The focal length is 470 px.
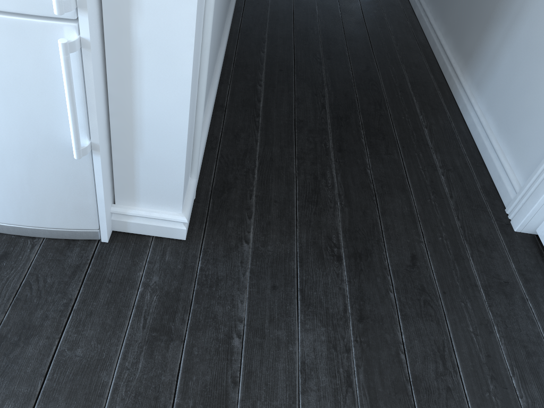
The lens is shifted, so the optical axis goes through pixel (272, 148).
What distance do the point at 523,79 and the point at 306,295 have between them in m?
1.42

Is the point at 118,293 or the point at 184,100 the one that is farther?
the point at 118,293

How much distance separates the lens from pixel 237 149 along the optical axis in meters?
2.06

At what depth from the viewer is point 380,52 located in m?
3.00

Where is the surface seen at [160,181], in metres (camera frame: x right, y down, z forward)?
(-0.36, 0.11, 1.49)

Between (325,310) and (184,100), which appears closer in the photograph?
(184,100)

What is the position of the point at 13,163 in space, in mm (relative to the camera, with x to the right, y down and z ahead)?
(-735, 45, 1331)

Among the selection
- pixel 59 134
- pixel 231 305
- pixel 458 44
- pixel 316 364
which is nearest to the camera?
pixel 59 134

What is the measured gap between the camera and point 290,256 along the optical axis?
1.69 meters

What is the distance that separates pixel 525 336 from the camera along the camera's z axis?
63.1 inches

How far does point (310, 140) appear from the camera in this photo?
220 cm

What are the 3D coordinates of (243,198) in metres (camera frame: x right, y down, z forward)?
(-0.11, 0.20, 1.85)

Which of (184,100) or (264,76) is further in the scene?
(264,76)

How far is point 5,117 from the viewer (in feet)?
4.01

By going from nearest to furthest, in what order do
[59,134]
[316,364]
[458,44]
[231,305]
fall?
[59,134]
[316,364]
[231,305]
[458,44]

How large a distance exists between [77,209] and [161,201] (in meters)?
0.26

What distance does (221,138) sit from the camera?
6.89 feet

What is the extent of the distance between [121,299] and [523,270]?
1498mm

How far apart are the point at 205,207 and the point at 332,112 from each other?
933 millimetres

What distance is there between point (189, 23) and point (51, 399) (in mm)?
1026

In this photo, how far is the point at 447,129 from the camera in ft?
8.11

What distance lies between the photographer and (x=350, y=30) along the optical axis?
125 inches

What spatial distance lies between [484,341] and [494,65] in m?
1.42
